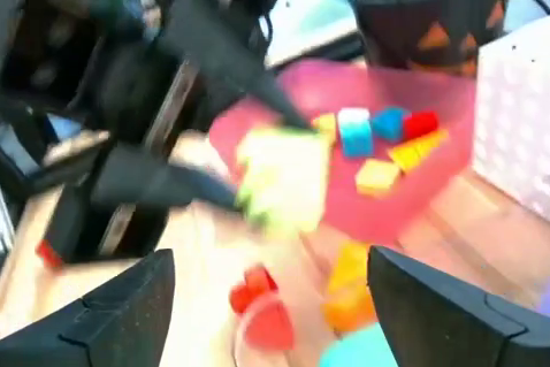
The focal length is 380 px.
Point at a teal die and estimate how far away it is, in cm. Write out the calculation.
Position in the image: (388, 120)
Endpoints: (383, 139), (392, 107)
Span in the image = sqrt((392 - 383)^2 + (139 - 107)^2) = 33 px
Physical span: about 3.8 cm
Depth = focal length * physical span / span in the image = 380 * 3.8 / 33 = 43.8 cm
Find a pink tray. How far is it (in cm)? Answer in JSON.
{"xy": [327, 86], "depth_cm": 52.6}
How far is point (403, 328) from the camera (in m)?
0.089
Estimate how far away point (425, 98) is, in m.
0.409
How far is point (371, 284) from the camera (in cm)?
10.6
